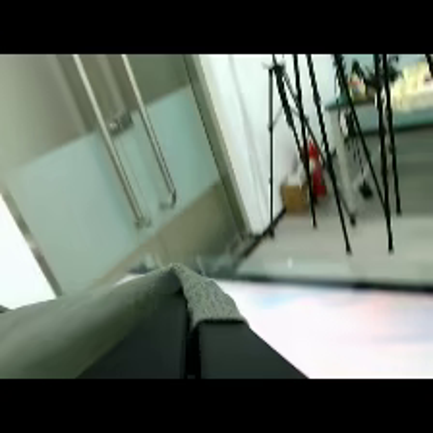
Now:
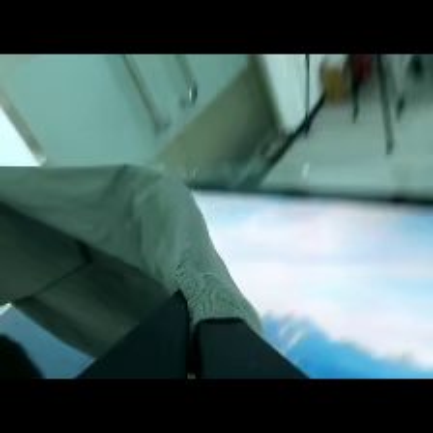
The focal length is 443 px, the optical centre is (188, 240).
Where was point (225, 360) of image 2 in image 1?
on the gripper
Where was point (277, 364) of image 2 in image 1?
on the gripper
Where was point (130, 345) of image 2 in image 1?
on the gripper
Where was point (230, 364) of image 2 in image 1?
on the gripper
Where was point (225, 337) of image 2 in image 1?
on the gripper
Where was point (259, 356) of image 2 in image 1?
on the gripper
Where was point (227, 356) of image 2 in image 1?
on the gripper
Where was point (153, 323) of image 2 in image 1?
on the gripper
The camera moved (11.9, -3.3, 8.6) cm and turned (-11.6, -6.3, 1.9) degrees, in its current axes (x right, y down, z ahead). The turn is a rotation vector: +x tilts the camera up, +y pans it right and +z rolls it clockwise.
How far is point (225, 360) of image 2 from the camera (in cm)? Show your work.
Same point in image 1: it moves with the camera, so can't triangulate
Depth ≈ 13.0 cm
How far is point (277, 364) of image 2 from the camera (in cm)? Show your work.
Same point in image 1: it moves with the camera, so can't triangulate
Depth ≈ 12.8 cm
